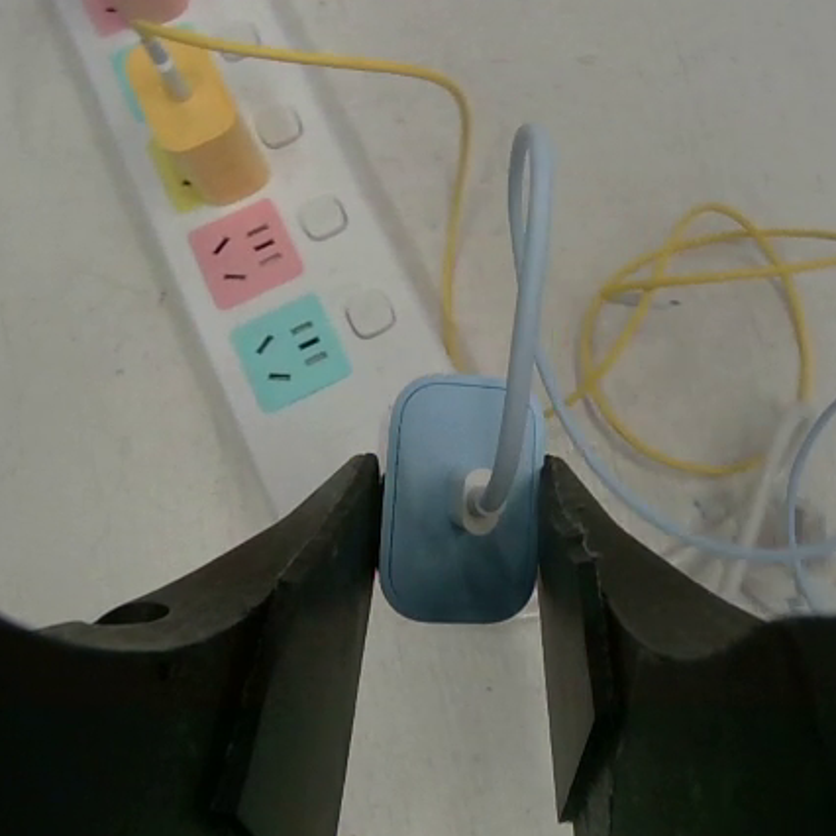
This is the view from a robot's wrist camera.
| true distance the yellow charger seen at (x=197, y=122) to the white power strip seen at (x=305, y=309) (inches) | 2.8 |
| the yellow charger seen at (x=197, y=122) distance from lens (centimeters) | 24.5 |
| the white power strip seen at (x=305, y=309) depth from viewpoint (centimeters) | 27.5 |
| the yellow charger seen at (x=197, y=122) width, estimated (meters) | 0.027 |
